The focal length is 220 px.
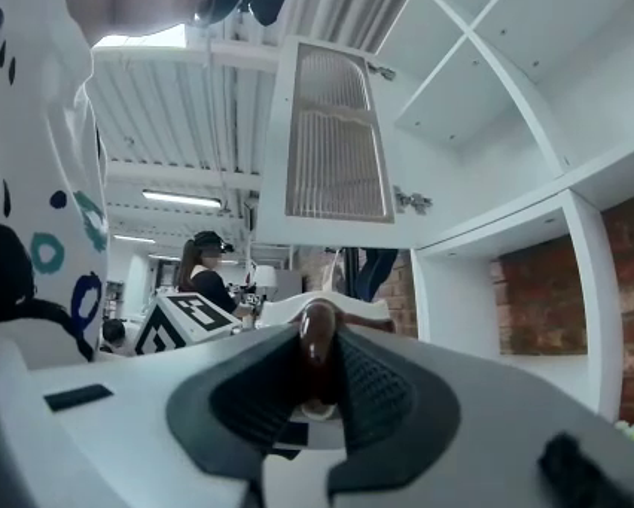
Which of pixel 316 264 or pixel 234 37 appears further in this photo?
pixel 316 264

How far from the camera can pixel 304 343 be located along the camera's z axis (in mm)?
103

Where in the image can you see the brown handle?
[317, 332]

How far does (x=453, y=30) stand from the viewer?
1.354 feet

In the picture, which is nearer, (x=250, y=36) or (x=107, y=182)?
(x=250, y=36)

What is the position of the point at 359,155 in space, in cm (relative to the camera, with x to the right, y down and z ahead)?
(9.1, -20.6, 44.0)

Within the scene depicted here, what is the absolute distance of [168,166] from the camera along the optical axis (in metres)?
2.757

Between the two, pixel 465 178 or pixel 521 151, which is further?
pixel 465 178

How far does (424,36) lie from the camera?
1.487 ft

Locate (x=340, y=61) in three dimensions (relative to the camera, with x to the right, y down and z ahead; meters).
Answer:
(0.069, -0.553, 0.508)

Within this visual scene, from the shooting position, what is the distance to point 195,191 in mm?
3327

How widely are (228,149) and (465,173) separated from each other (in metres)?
2.715

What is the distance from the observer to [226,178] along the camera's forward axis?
299.1cm

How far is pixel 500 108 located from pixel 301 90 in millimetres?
502

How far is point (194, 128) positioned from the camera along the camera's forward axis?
210.9 cm

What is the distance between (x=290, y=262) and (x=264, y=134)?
167.9 cm

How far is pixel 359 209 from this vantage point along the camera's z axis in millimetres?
409

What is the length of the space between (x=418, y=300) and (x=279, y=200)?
32.0 centimetres
